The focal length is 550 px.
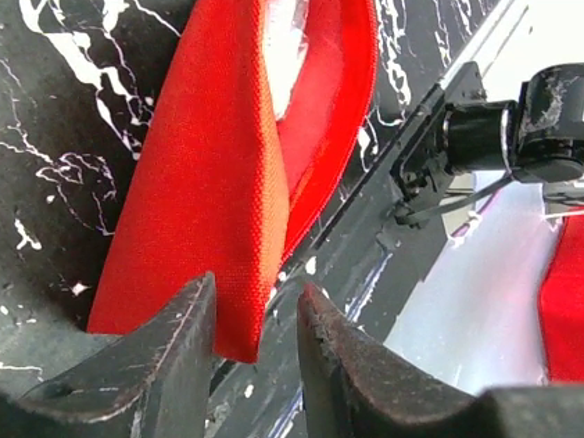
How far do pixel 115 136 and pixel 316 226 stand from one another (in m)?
0.17

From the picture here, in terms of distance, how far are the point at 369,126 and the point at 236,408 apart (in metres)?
0.23

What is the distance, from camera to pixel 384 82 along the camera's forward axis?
1.458 ft

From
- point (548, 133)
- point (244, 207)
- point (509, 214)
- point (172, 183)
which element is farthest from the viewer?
point (509, 214)

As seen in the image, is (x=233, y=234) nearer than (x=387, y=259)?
Yes

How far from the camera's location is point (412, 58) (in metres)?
0.48

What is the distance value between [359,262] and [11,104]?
279 mm

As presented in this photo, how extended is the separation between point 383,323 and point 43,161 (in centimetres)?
30.7

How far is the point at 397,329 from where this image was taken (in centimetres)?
47.2

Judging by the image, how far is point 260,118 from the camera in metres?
0.16

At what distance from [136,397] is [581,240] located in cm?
87.0

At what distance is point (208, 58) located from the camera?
17.6 centimetres

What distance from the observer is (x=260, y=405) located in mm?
341

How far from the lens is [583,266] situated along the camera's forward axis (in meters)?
0.77

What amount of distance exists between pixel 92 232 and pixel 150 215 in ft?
0.21

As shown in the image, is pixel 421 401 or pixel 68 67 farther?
pixel 68 67

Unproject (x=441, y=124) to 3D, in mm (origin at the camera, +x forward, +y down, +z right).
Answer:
(498, -85, 134)

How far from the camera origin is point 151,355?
0.295 ft

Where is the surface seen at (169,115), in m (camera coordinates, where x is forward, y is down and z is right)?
(0.198, -0.038, -0.045)

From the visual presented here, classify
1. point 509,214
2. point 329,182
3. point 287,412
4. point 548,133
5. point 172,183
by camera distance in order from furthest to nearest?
point 509,214
point 548,133
point 287,412
point 329,182
point 172,183

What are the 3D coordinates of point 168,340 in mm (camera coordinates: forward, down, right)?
(98, 22, -23)

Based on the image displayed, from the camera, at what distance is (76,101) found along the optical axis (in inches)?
9.42

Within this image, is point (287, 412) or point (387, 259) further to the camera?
point (387, 259)
